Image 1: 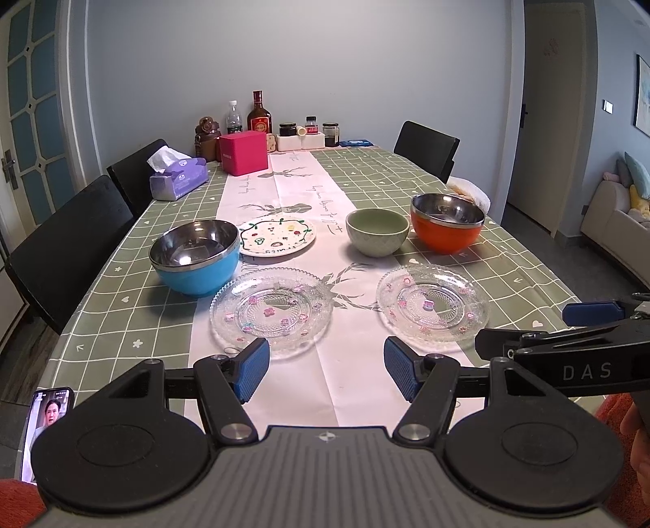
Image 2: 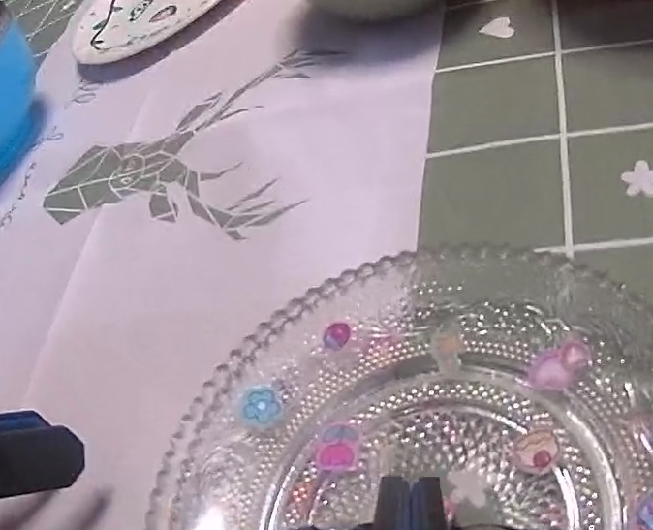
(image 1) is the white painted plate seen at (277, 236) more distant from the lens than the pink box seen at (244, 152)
No
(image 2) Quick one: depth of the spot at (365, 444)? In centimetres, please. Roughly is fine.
Approx. 19cm
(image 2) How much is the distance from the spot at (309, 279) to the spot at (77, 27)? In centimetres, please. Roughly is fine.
Approx. 32cm
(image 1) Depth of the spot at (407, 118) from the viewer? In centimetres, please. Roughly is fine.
Approx. 124cm
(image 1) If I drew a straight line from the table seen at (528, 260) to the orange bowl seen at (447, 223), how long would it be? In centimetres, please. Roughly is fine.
Approx. 20cm
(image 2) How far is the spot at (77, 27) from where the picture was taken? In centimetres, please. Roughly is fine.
Approx. 46cm
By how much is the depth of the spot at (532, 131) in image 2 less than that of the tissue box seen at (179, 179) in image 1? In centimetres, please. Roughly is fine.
46cm
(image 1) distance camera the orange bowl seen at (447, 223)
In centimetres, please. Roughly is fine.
Approx. 42cm
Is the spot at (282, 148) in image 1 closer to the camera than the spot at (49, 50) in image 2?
No
